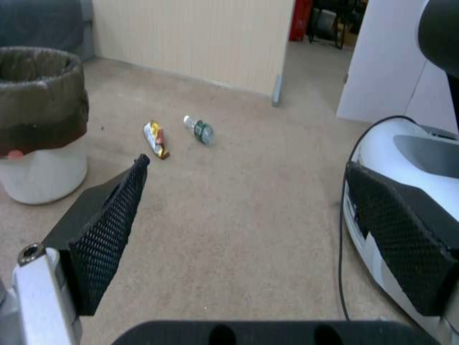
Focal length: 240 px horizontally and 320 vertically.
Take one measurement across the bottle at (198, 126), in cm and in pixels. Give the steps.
Real size ≈ 16.8 cm
Edge pixels: (186, 115), (213, 141)
Size in the image = √((213 - 186)² + (141 - 115)²) = 37 px
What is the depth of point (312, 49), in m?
3.083
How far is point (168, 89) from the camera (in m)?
1.347
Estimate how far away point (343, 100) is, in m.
1.388
